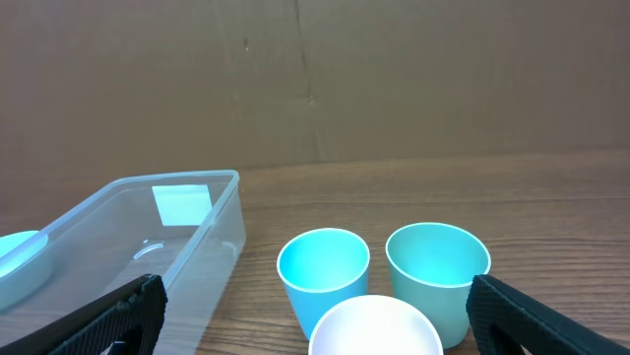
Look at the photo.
The remaining forward travel before the fingers are even with the container at pixel (156,226) is 312mm.
Counting only the direction the gripper points, the green cup is ahead of the jaw tips by 166mm.
The TCP must translate sideways to align with the container at pixel (156,226), by 226mm left.
